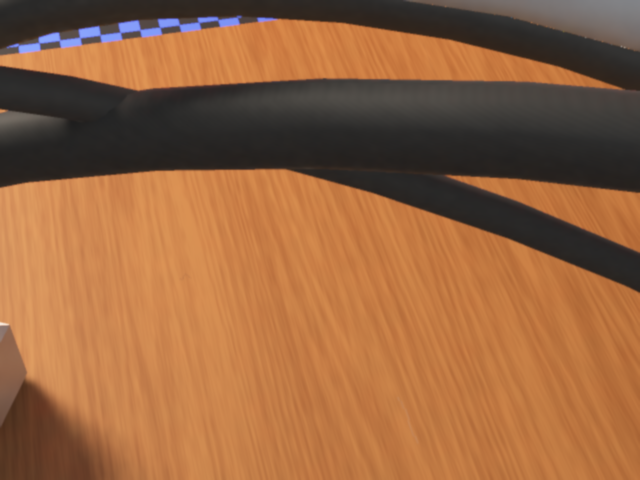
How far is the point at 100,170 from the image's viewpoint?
135mm

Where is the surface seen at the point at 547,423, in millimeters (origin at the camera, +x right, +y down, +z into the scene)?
(84, 68, 355)

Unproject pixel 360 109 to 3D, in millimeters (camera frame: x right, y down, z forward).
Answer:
(5, -16, 114)

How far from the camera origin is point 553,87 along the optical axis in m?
0.109

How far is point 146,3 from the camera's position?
0.205 meters

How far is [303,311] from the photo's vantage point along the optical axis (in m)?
0.381

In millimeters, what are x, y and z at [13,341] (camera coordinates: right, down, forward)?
(-108, 36, 337)

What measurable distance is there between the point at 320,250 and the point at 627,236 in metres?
0.133

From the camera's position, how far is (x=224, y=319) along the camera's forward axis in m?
0.377

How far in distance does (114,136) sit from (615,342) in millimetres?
294

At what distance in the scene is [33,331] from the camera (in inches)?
14.55

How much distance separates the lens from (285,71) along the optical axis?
470mm

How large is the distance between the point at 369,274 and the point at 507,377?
0.229 ft

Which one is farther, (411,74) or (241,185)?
(411,74)

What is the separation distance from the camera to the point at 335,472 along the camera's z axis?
33.9 centimetres

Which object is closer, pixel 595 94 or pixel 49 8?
pixel 595 94

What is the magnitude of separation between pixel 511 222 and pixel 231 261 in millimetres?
259

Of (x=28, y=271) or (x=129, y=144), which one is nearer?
(x=129, y=144)

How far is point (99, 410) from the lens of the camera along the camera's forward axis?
0.350 m

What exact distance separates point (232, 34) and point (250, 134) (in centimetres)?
37.8

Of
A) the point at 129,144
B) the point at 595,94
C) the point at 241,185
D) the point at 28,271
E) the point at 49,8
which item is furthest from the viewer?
the point at 241,185

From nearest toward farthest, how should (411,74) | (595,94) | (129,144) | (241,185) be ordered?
(595,94)
(129,144)
(241,185)
(411,74)
